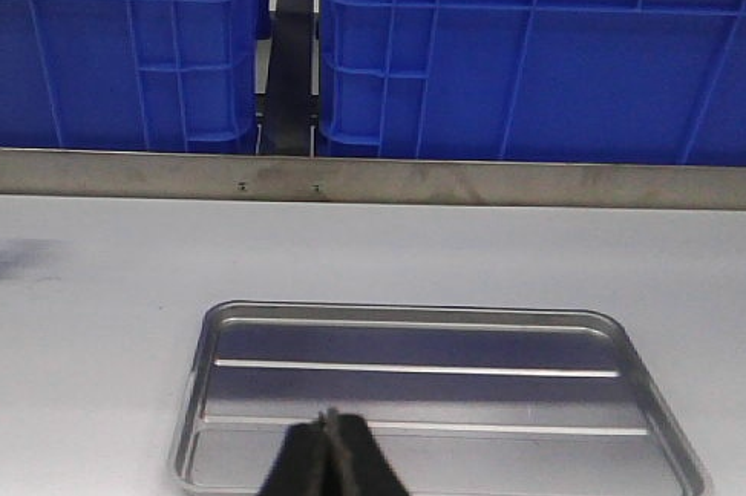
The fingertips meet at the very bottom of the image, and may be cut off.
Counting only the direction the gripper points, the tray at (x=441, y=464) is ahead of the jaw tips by 19.4 cm.
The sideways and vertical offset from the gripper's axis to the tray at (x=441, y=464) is 5.4 cm right and 13.3 cm down.
